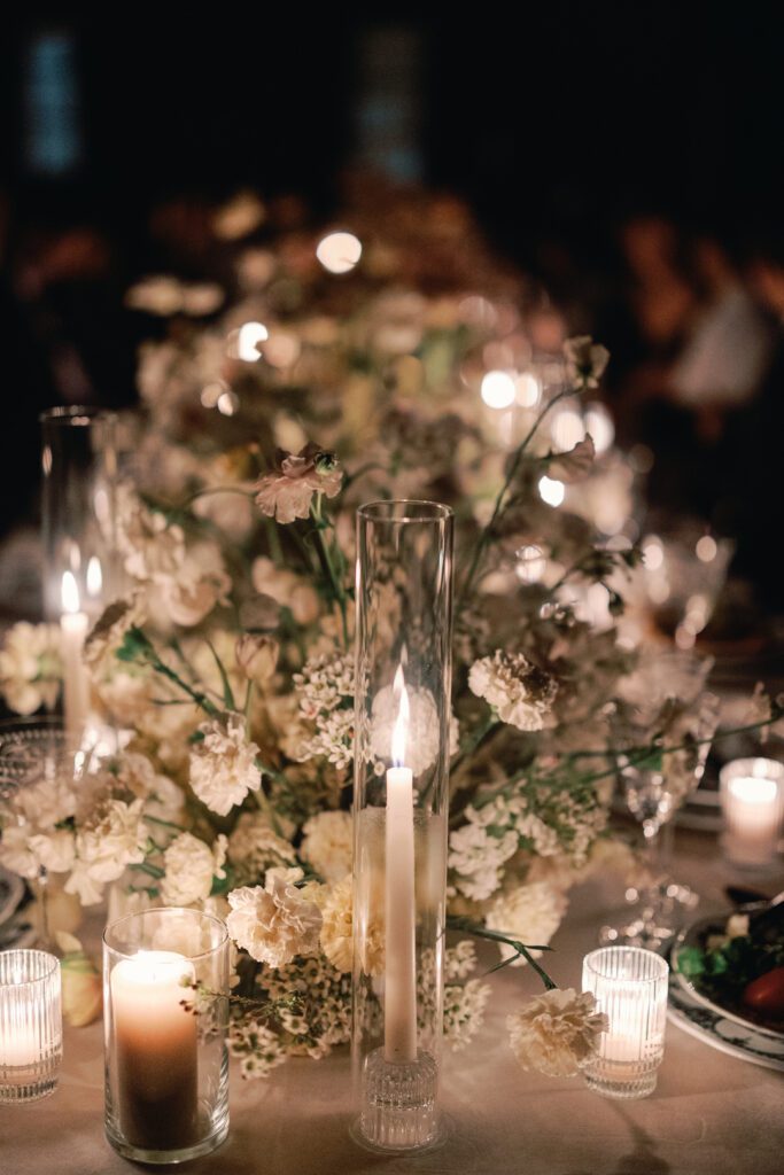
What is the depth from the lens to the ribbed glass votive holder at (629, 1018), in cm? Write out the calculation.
Edges: (625, 946), (625, 1098)
Physical span across the line of sight ≈ 12.2 cm
Span in pixels = 1098 − 946 = 152 px
Focal length ≈ 1440 px
Distance from the camera = focal length × physical span ÷ span in pixels = 1440 × 12.2 ÷ 152 = 115.6 cm
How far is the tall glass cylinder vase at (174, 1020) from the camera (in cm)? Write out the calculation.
Edges: (166, 907), (166, 1164)
Physical span across the line of sight ≈ 18.8 cm
Span in pixels = 1164 − 907 = 257 px
Distance from the camera = focal length × physical span ÷ span in pixels = 1440 × 18.8 ÷ 257 = 105.3 cm
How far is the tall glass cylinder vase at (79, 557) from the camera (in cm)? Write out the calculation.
Edges: (79, 407), (79, 748)
Physical span across the line of sight ≈ 35.3 cm
Span in pixels = 748 − 407 = 341 px
Distance from the camera = focal length × physical span ÷ span in pixels = 1440 × 35.3 ÷ 341 = 149.1 cm
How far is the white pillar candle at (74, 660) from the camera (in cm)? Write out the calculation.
Edges: (72, 574), (76, 748)
Physical span across the line of sight ≈ 17.8 cm
Span in pixels = √((76 − 72)² + (748 − 574)²) = 174 px
Distance from the camera = focal length × physical span ÷ span in pixels = 1440 × 17.8 ÷ 174 = 147.3 cm
